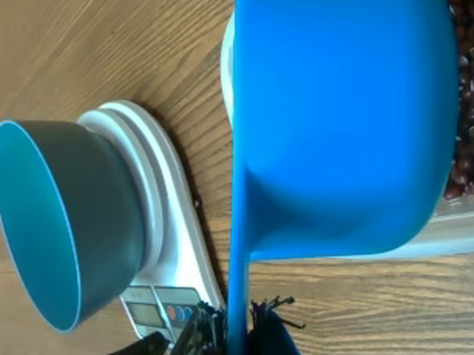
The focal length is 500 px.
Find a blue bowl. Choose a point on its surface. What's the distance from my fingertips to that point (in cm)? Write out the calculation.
Where the fingertips would meet: pixel (247, 334), depth ~ 9.5 cm
Blue bowl: pixel (62, 181), depth ~ 32.2 cm
Ahead = object depth - fingertip depth = 32.2 - 9.5 = 22.7 cm
Right of the fingertips ~ -12.0 cm
Down from the fingertips ~ -1.5 cm
Distance = sqrt(ahead**2 + right**2 + down**2) = sqrt(22.7**2 + (-12.0)**2 + (-1.5)**2) = 25.7 cm
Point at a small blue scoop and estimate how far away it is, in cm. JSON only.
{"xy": [343, 53], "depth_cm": 9.2}
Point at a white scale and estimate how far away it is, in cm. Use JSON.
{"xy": [176, 283], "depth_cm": 39.9}
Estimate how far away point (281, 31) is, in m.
0.092
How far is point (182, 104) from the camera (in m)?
0.379
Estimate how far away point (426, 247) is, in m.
0.169
